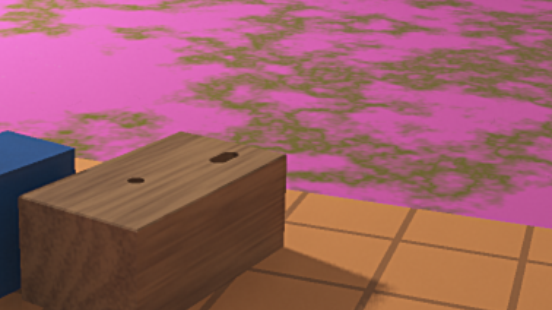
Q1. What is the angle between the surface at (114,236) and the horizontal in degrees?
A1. 90 degrees

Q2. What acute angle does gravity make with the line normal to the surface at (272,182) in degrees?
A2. 90 degrees

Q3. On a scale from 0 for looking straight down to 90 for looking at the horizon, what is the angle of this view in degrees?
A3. 71 degrees

